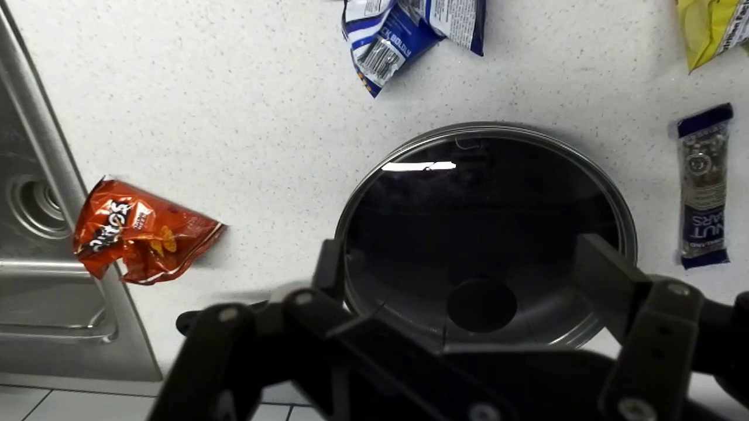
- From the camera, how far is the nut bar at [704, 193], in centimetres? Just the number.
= 39.0
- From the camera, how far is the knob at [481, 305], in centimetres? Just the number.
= 36.0
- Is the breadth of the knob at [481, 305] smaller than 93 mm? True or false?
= true
